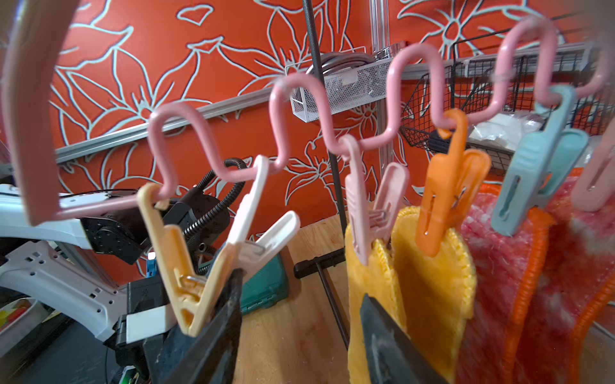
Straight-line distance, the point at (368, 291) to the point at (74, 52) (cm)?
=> Taking depth into account, the point at (368, 291) and the point at (74, 52) are 74.8 centimetres apart.
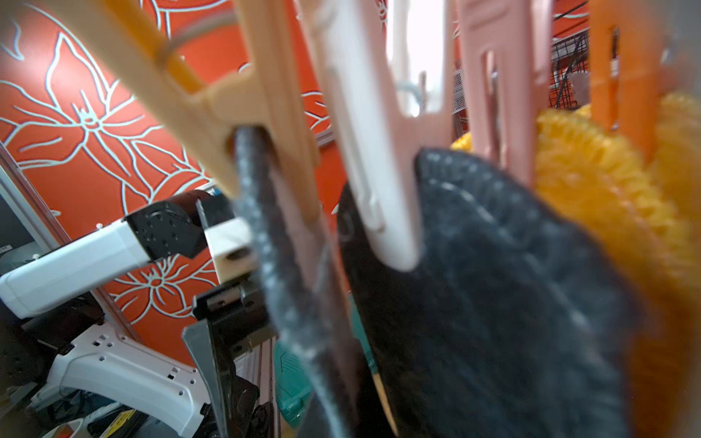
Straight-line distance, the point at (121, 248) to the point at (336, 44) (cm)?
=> Taking depth into account, the point at (121, 248) and the point at (336, 44) are 39.3 centimetres apart.
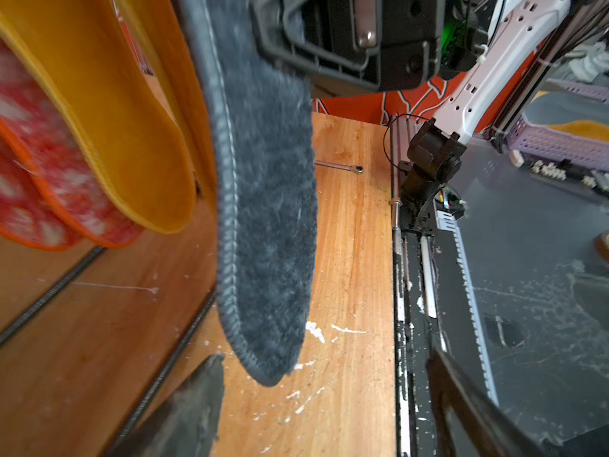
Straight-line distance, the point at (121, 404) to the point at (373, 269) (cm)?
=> Taking depth into account, the point at (121, 404) and the point at (373, 269) are 35.8 centimetres apart.
